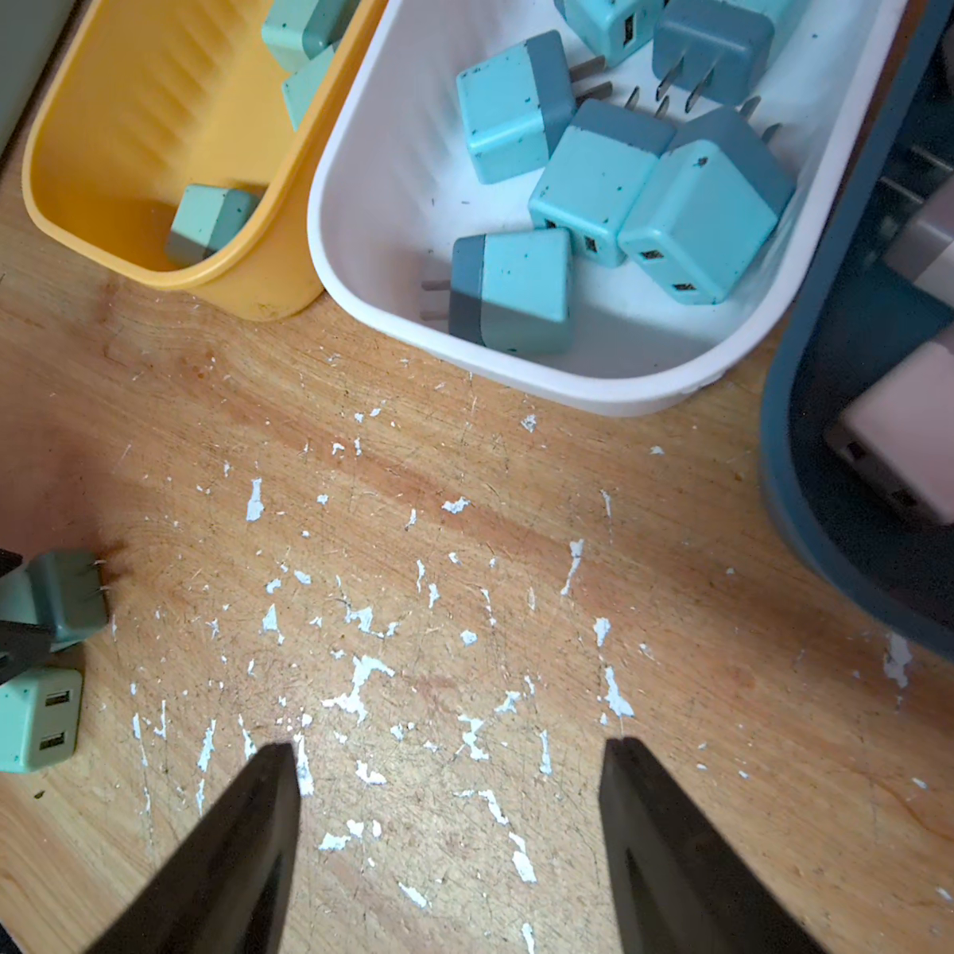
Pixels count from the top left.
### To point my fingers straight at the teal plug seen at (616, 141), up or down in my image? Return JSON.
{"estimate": "up"}

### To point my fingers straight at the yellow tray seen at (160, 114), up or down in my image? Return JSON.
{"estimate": "up"}

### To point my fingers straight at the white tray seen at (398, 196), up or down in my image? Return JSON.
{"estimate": "up"}

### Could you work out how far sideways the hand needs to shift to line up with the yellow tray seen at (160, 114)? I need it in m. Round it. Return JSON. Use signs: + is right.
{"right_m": -0.17}

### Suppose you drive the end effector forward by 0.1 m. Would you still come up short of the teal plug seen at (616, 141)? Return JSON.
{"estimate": true}

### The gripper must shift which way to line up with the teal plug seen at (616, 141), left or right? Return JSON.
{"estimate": "right"}

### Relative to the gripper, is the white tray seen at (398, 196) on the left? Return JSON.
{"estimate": true}

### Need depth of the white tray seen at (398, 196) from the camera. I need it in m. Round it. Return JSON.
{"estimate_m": 0.24}

